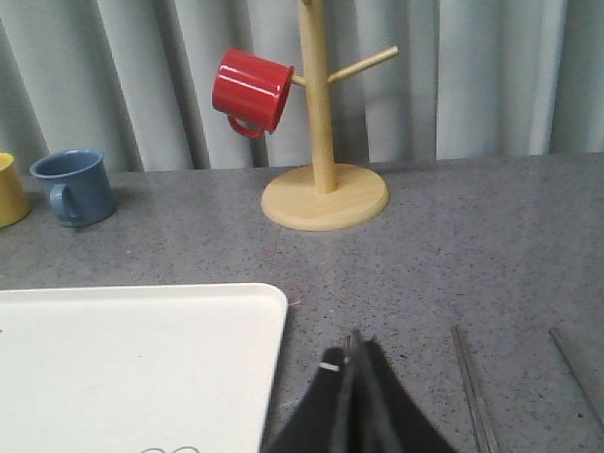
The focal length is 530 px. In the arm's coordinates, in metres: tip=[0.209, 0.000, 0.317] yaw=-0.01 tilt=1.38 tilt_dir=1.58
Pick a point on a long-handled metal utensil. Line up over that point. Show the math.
Long-handled metal utensil: pixel (599, 421)
Where the gripper would land: below the picture
Offset right in the picture ≈ 0.140 m
Offset up in the picture ≈ 0.157 m
Picture right, in the arm's axes = (cos(yaw), sin(yaw)) = (cos(-0.01), sin(-0.01)) = (1.000, -0.010)
Picture up, in the arm's axes = (-sin(yaw), cos(yaw)) = (0.010, 1.000)
Move = offset right · picture right + offset up · picture up = 0.140 · (1.000, -0.010) + 0.157 · (0.010, 1.000) = (0.142, 0.156) m
Goal = tip + move = (0.209, 0.000) + (0.142, 0.156) = (0.351, 0.156) m
Length of the move = √(0.142² + 0.156²) = 0.211 m
Lined up already (within 0.02 m)? 0.211 ≥ 0.02, so no
